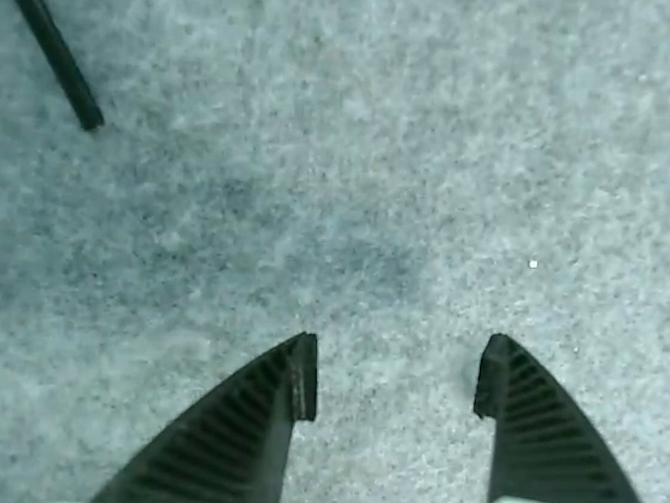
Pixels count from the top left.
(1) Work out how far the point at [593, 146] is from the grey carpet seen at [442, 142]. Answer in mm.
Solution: I'd say 38mm.
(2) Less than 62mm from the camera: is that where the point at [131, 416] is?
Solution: no
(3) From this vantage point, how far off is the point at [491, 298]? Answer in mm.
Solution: I'd say 142mm.
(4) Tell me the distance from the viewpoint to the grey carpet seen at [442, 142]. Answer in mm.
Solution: It's 135mm away.
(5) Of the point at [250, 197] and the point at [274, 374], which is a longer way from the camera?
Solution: Looks like the point at [250, 197].
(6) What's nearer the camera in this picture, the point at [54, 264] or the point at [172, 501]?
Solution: The point at [172, 501] is nearer the lens.
